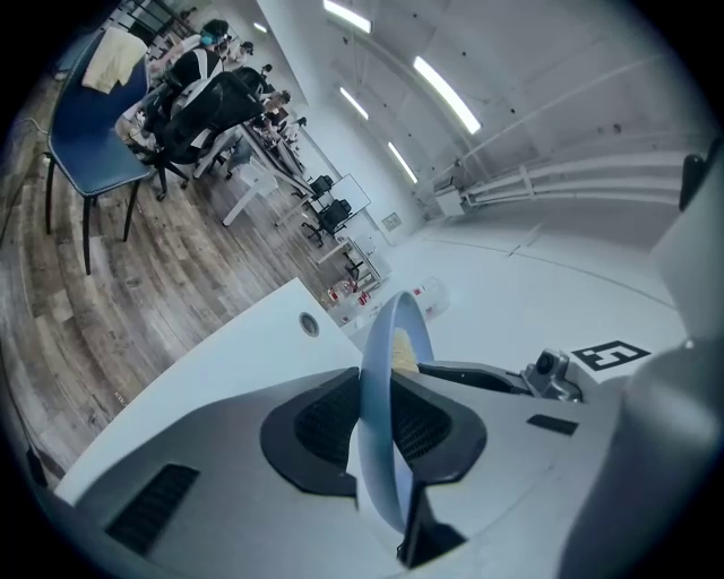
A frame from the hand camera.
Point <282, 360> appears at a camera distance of 26 cm.
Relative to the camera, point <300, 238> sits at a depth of 298 cm.
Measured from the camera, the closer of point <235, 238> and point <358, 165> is point <235, 238>.
